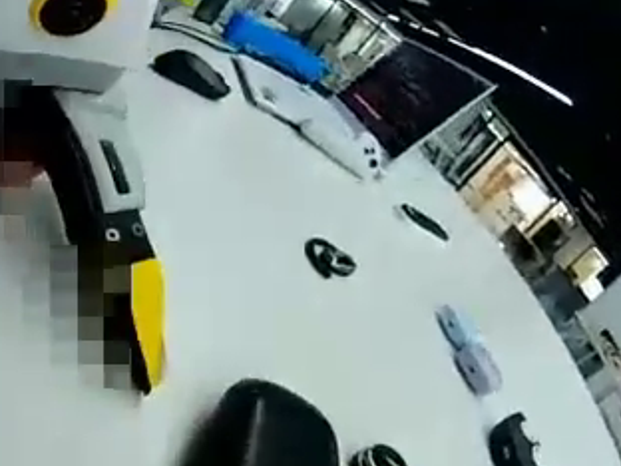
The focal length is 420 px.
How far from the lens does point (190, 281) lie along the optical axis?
8.33 inches

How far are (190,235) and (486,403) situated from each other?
0.30 metres

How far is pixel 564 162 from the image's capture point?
5182 mm

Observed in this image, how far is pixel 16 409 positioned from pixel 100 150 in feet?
0.34

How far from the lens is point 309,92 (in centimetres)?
87.9

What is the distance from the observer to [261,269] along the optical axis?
26.3cm

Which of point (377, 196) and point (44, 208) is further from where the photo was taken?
point (377, 196)

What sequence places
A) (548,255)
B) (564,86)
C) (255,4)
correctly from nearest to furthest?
1. (255,4)
2. (564,86)
3. (548,255)

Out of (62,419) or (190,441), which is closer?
(62,419)

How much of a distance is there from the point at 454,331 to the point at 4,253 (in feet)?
1.21

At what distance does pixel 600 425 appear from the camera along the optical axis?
72.5cm

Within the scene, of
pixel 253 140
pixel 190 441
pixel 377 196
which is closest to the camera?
pixel 190 441

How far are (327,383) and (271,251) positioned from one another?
0.10m

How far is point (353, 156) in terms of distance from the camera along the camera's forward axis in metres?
0.59

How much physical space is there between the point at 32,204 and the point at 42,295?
62 mm

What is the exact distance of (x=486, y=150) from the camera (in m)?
6.08

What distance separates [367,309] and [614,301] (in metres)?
5.11

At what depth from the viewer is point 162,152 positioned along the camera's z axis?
0.999 ft

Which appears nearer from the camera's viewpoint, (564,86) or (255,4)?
(255,4)

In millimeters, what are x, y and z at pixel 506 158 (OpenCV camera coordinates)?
(2977, -1274, 5904)

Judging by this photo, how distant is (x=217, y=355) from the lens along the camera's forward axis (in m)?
0.18

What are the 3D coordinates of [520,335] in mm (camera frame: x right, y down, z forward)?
(359, 151, 634)

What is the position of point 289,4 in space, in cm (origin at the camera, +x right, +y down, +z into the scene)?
(-19.7, -356.4, 581.7)
